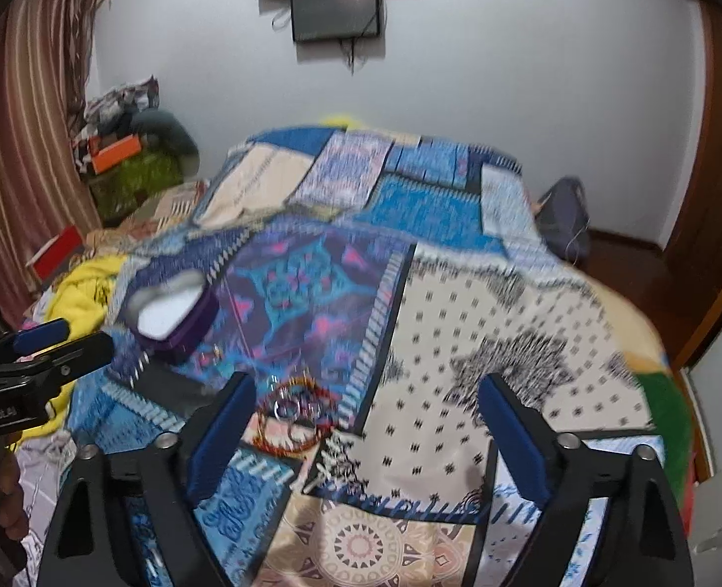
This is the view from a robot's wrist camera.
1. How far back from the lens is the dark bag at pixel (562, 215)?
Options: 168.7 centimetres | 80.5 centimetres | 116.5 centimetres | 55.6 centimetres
116.5 centimetres
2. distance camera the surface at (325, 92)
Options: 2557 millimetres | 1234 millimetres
1234 millimetres
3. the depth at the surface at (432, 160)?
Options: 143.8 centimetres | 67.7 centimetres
67.7 centimetres
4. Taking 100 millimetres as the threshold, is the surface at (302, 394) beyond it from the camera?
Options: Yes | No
Yes
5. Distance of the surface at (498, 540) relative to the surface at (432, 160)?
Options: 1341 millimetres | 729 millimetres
729 millimetres
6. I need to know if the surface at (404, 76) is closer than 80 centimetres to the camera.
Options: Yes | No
No
